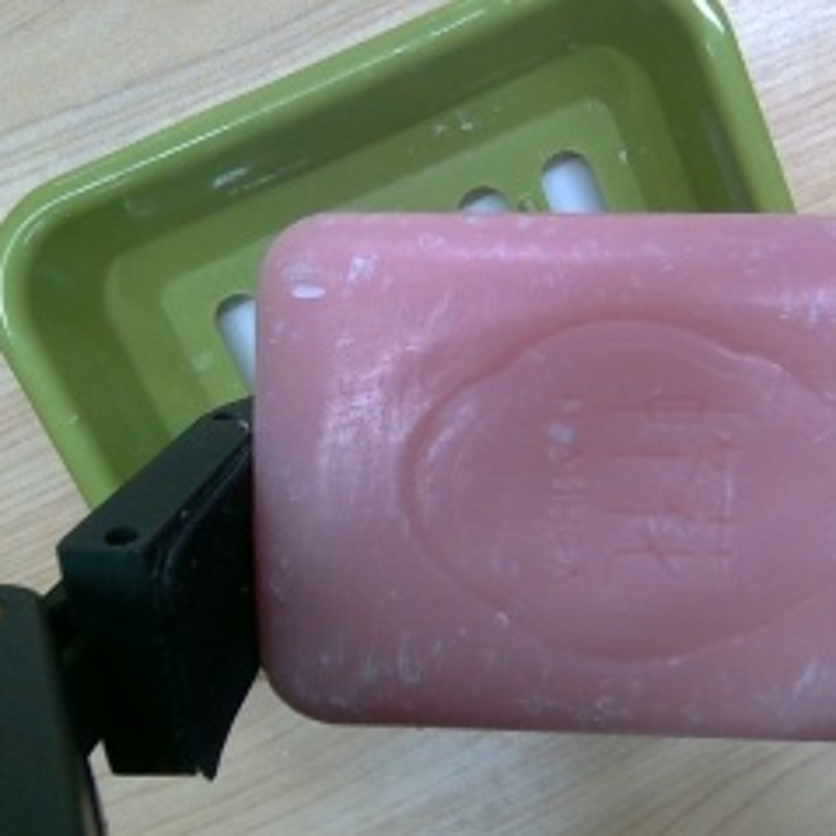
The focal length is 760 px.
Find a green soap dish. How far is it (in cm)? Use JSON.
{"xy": [435, 117], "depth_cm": 13.7}
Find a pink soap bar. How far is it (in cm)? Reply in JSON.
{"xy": [652, 435], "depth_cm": 6.9}
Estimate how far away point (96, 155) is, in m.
0.153
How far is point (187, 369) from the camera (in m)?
0.145
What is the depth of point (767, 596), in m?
0.071
